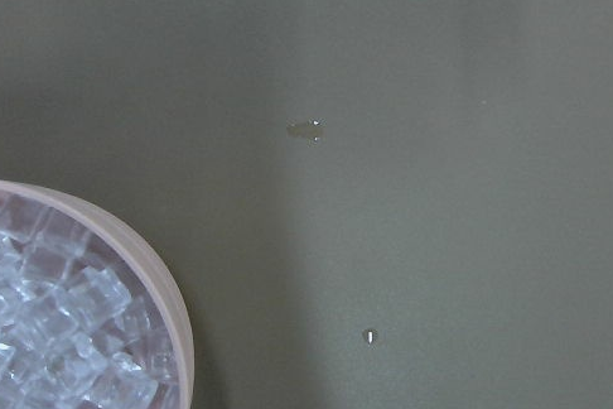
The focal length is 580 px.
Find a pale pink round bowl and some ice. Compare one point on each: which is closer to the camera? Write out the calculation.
Pale pink round bowl: pixel (121, 237), depth: about 27.9 cm
Ice: pixel (102, 297), depth: about 31.0 cm
Compare the depths: 27.9 < 31.0
Closer to the camera: pale pink round bowl
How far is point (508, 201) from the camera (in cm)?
36.7
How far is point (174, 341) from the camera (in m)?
0.27
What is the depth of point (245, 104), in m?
0.36
